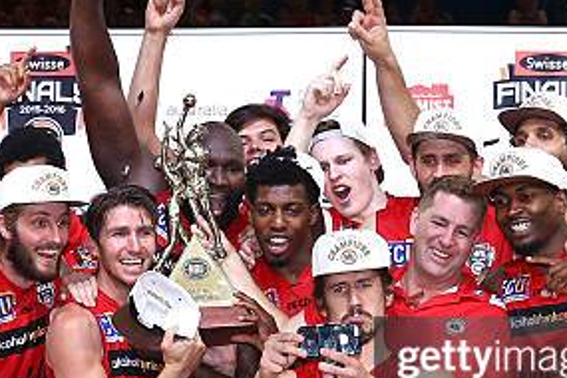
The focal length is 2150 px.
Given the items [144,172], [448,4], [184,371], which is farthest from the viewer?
[448,4]

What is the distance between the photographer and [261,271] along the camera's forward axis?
27.3 feet

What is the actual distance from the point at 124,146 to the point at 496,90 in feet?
6.76

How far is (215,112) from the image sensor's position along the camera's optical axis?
33.1 feet

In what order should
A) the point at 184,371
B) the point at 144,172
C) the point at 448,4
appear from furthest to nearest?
1. the point at 448,4
2. the point at 144,172
3. the point at 184,371

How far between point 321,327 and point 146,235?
920 millimetres

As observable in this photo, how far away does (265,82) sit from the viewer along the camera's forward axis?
10.1 m

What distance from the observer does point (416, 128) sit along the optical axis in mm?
8709

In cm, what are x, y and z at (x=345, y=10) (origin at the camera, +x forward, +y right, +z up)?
(1371, 39, 113)

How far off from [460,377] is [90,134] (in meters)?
2.14

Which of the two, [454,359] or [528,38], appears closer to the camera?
[454,359]

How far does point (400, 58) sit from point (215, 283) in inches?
117

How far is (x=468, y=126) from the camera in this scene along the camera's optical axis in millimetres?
10073

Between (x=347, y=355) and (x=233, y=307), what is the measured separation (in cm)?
48

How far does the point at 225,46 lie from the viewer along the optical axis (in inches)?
401

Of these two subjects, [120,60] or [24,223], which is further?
[120,60]

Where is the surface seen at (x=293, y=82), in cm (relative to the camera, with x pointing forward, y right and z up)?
(1011, 5, 50)

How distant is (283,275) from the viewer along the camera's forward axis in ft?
27.0

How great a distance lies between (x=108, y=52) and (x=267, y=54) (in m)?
1.48

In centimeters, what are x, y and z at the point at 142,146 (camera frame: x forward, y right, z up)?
(899, -59, 18)

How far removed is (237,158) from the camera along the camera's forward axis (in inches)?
334

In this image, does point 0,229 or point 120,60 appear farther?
point 120,60

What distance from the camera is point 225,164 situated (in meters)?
8.45
